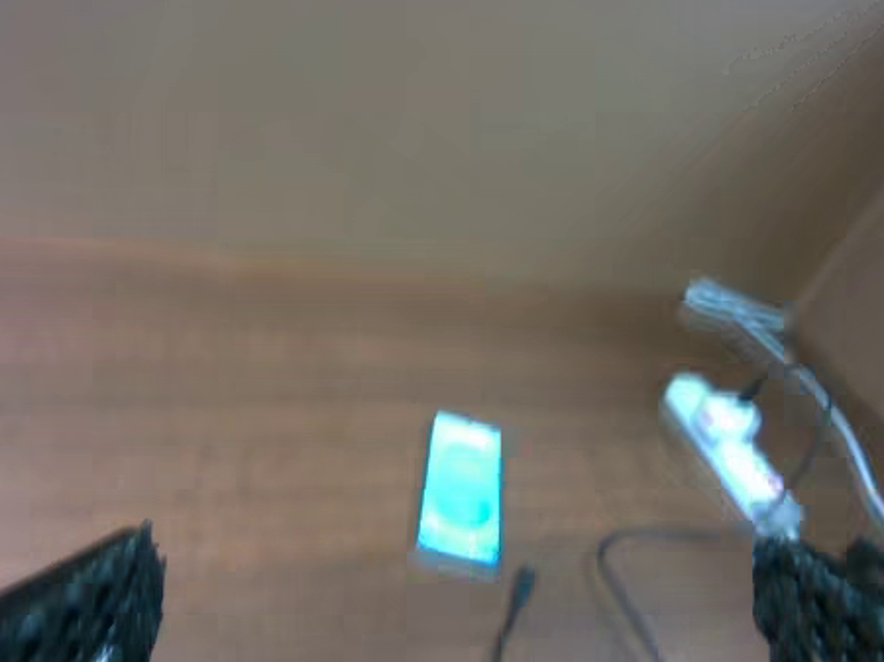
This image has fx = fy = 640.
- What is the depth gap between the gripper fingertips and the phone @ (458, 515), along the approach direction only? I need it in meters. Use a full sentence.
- The approach depth from the fingertips to the phone @ (458, 515) is about 0.342 m.
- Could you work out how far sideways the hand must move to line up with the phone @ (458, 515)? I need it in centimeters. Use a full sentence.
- The lateral move that lines the hand up with the phone @ (458, 515) is 1.0 cm to the left.
